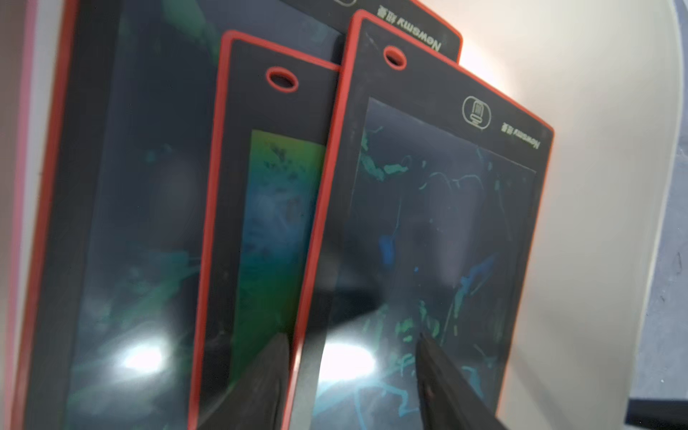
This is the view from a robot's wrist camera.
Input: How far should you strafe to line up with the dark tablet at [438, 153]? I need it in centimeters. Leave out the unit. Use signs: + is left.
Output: -4.4
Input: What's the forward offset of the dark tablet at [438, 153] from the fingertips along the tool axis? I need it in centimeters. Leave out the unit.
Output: 5.4
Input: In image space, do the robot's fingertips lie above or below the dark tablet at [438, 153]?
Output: below
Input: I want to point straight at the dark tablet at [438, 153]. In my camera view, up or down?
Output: up
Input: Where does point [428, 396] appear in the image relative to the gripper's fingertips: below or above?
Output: below
